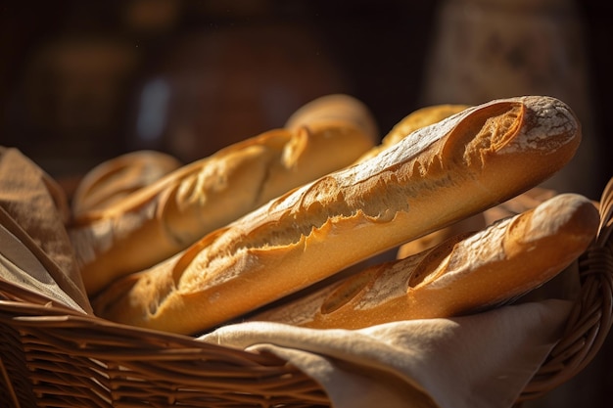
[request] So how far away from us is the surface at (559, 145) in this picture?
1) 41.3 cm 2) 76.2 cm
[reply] 2
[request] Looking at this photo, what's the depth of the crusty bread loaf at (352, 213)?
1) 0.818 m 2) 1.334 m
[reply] 1
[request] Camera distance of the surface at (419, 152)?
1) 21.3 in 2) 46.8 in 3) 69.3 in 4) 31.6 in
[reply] 4
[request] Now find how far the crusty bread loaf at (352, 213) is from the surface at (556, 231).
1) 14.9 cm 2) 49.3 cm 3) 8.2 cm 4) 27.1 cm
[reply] 1
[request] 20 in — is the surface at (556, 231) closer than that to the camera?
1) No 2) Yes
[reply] 1
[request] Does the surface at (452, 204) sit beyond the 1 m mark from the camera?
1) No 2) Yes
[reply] 1
